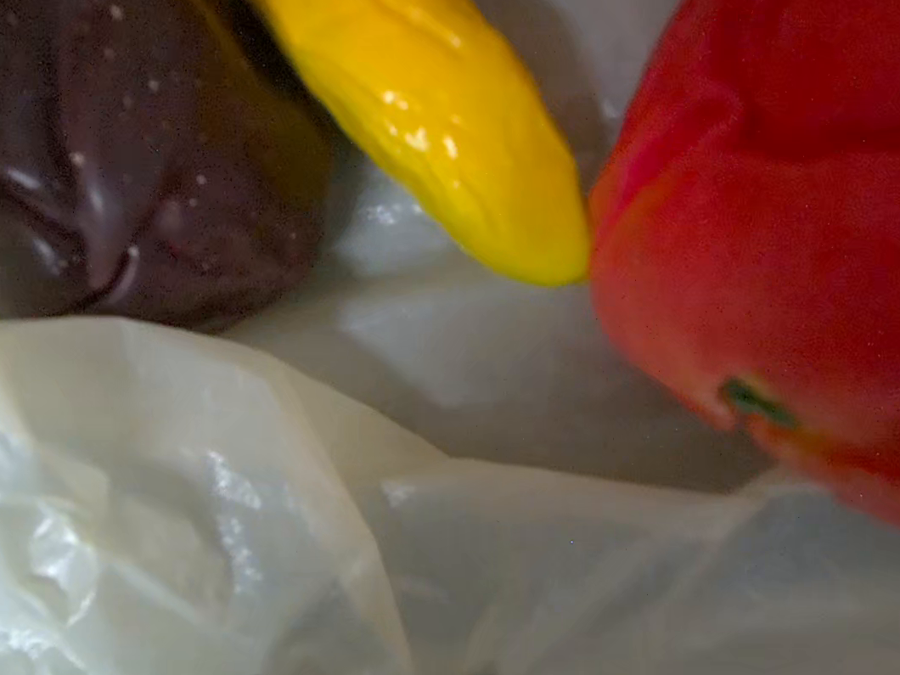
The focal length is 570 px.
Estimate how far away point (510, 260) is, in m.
0.084
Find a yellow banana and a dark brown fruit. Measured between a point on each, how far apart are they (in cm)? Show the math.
Yellow banana: pixel (418, 84), depth ≈ 7.4 cm
Dark brown fruit: pixel (108, 126), depth ≈ 6.5 cm
Offset across the image ≈ 3.7 cm
Depth offset = 7.4 - 6.5 = 0.9 cm
Total distance = √(offset across the image² + depth offset²) = √(3.7² + 0.9²) = 3.8 cm
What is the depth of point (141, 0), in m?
0.067
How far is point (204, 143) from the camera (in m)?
0.070
